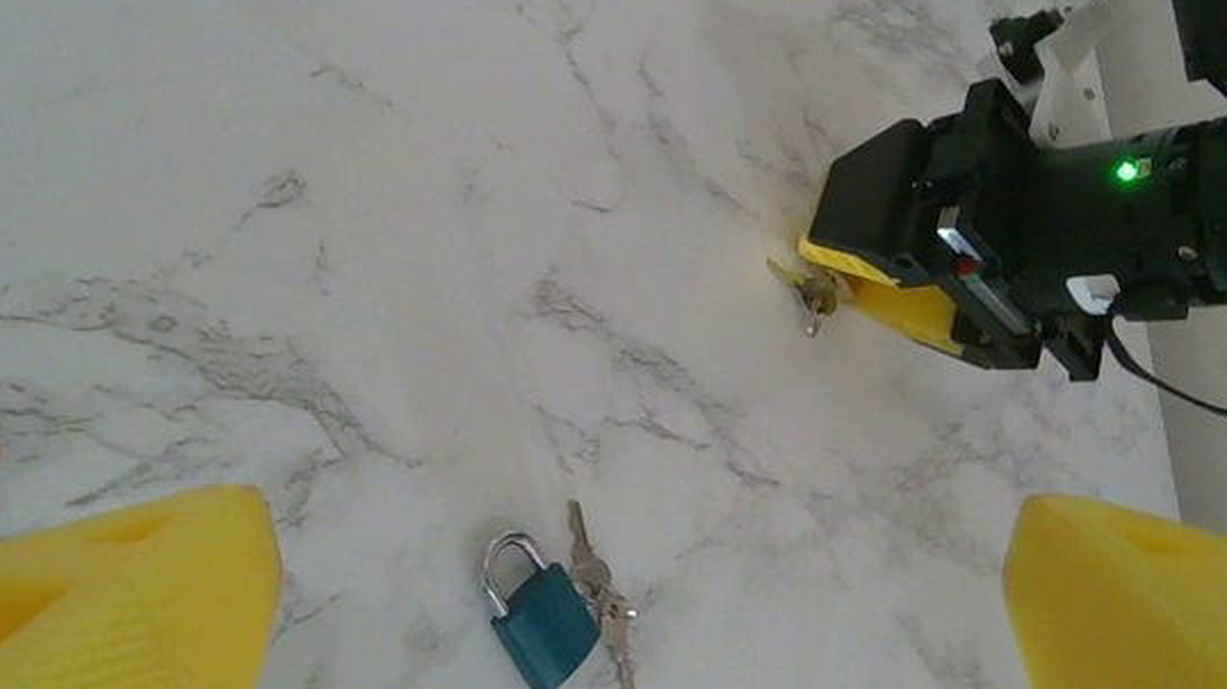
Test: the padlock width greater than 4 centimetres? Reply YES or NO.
NO
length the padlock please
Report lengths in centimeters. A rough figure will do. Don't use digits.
four centimetres
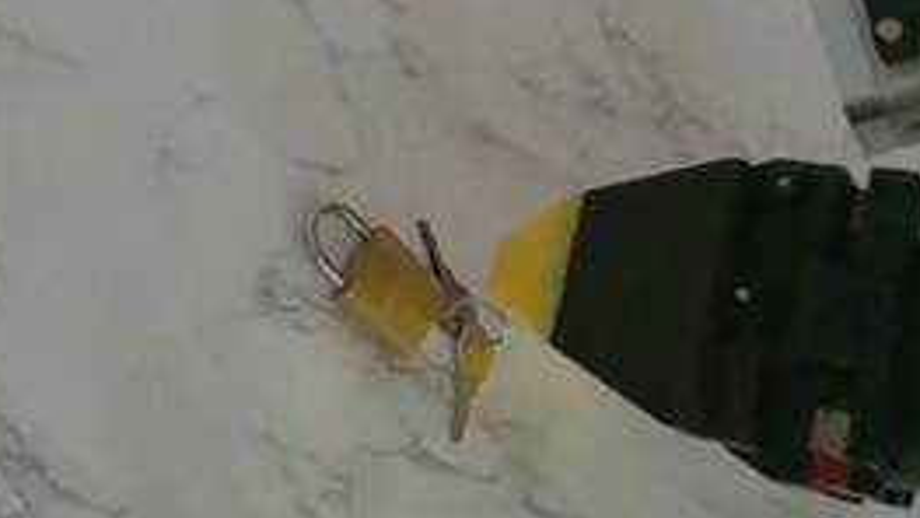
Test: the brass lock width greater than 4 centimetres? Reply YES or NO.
NO
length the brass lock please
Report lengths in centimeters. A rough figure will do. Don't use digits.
four centimetres
